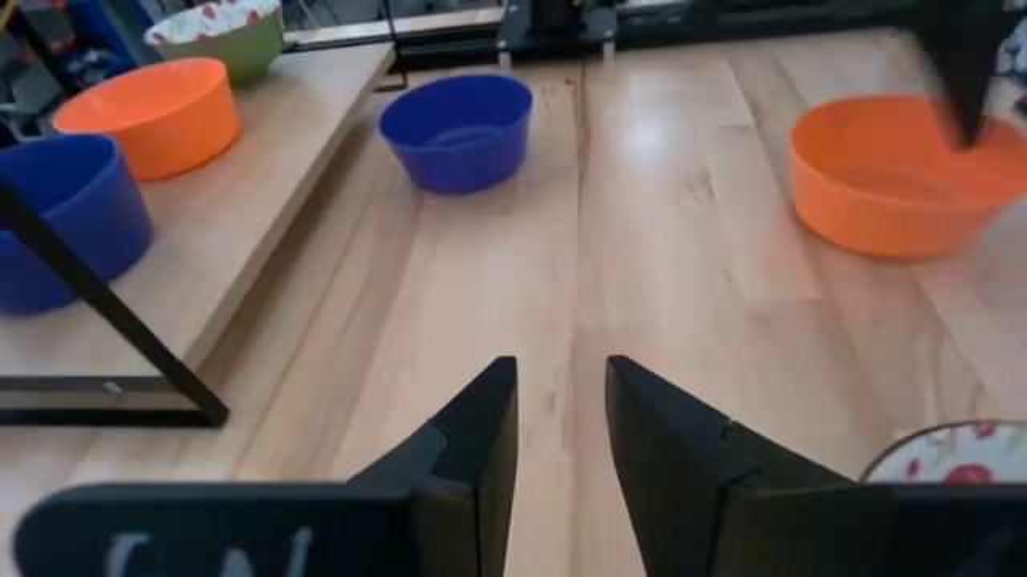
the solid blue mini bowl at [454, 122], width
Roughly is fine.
About 4 inches across.
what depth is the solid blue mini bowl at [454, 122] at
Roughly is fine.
The camera is 18 inches from the solid blue mini bowl at [454, 122].
